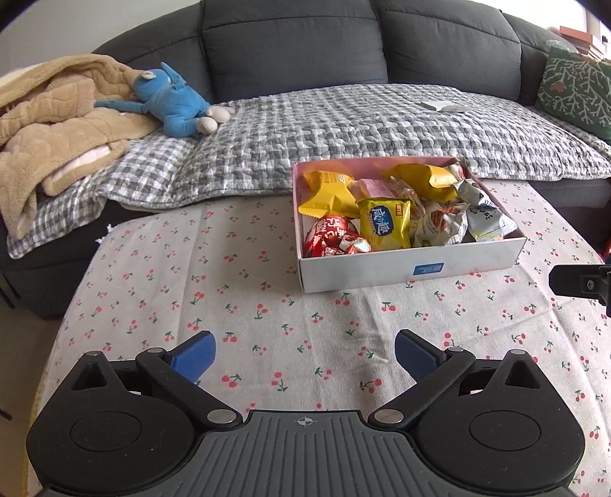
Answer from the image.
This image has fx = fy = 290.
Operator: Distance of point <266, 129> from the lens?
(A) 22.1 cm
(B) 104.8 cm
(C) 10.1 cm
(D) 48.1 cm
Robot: (D) 48.1 cm
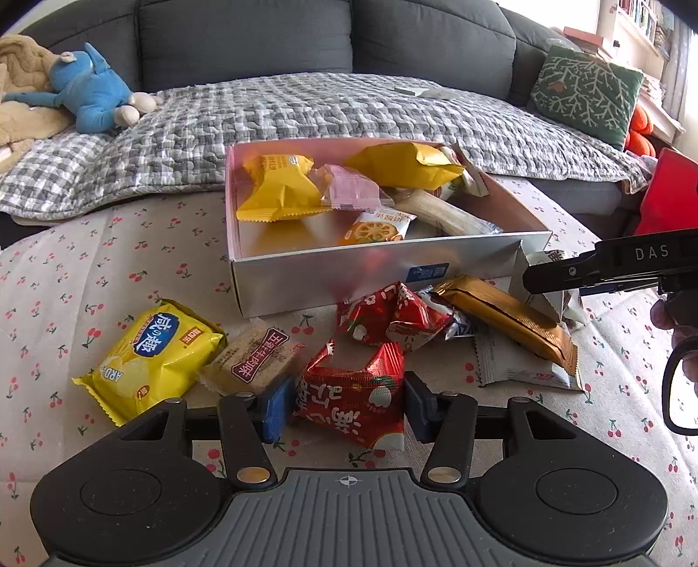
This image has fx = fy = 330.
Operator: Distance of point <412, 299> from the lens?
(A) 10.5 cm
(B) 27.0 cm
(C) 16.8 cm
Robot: (C) 16.8 cm
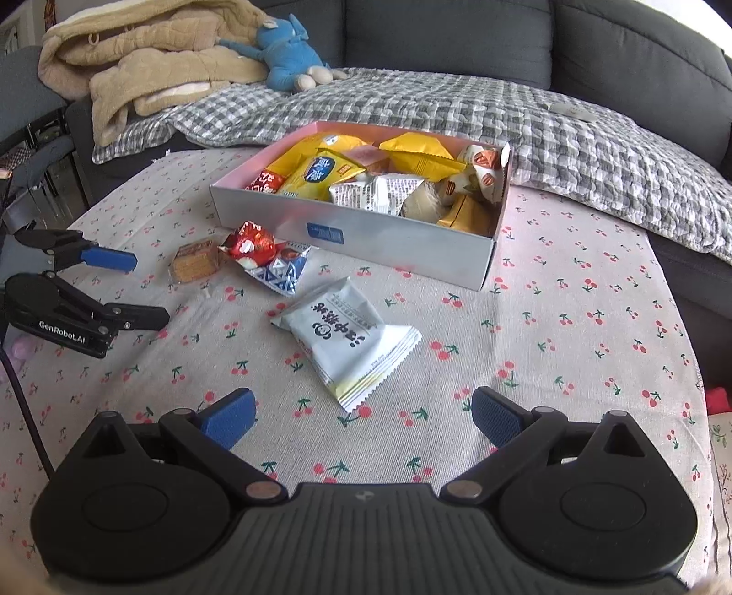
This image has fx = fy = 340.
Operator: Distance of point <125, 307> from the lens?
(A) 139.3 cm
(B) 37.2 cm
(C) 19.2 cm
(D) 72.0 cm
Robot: (C) 19.2 cm
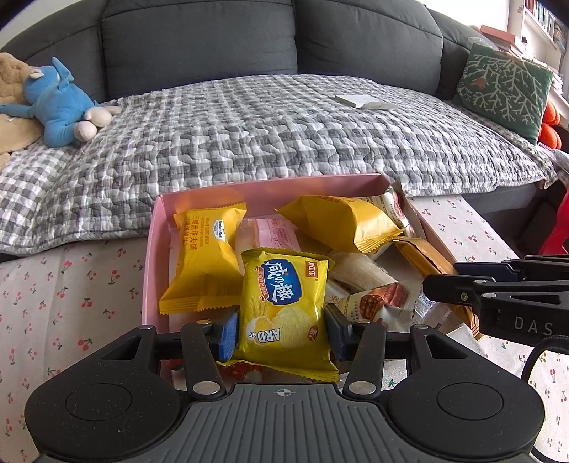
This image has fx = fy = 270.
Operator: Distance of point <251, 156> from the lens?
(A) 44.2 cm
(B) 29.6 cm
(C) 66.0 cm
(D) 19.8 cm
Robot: (B) 29.6 cm
